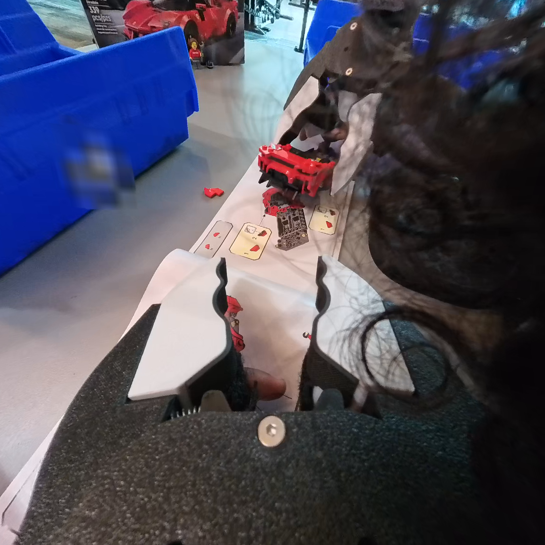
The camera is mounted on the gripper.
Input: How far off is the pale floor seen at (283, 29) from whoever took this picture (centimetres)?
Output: 325.4 centimeters
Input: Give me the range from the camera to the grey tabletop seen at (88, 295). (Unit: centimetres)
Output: 17.0 centimeters
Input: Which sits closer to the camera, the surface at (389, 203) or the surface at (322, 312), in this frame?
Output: the surface at (322, 312)
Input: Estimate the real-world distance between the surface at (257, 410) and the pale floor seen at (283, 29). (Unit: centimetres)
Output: 472.0 centimeters
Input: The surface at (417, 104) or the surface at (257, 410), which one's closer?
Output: the surface at (257, 410)
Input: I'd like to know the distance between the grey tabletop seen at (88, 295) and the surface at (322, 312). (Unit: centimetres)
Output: 17.6 centimeters
